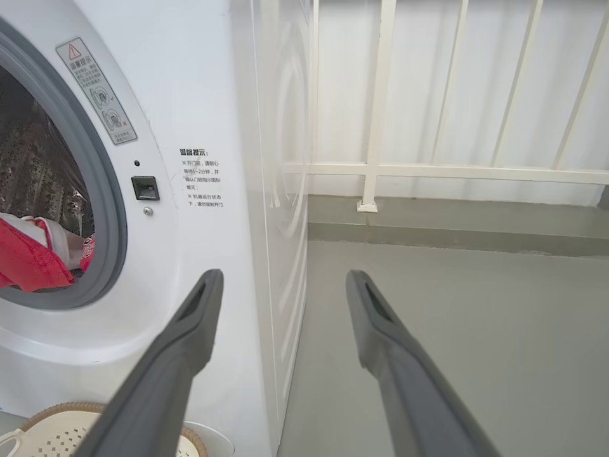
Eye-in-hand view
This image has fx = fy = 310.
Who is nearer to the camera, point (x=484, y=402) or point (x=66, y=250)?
Point (x=66, y=250) is in front.
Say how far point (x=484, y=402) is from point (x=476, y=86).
roughly 103.0 cm
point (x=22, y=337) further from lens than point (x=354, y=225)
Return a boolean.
false
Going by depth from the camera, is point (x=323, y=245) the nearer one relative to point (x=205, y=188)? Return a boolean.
false
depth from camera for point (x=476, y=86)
Maybe 116.3 cm.
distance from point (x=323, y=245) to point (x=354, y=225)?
Roughly 13.8 cm.
